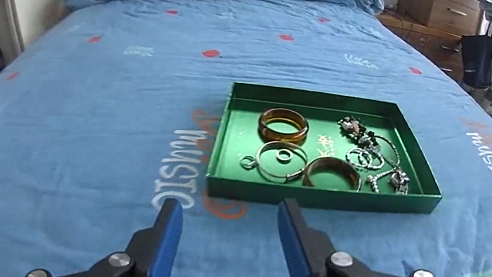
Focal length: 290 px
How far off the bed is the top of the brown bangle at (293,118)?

Its top is 1.8 cm up.

